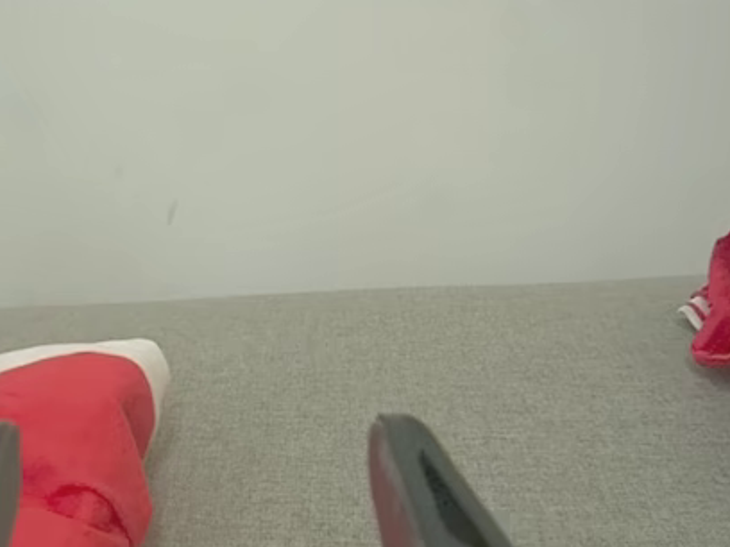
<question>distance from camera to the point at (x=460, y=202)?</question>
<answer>approximately 63.0 centimeters</answer>
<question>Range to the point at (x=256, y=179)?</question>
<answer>approximately 62.0 centimeters</answer>
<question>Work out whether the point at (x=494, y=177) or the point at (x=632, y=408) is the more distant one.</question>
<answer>the point at (x=494, y=177)</answer>
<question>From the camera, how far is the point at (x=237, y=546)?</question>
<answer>approximately 27.1 centimeters</answer>
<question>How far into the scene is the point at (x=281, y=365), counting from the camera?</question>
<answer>approximately 39.0 centimeters</answer>
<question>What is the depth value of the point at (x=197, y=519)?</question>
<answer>approximately 28.2 centimeters</answer>
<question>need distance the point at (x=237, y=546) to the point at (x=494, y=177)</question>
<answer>approximately 40.4 centimeters</answer>
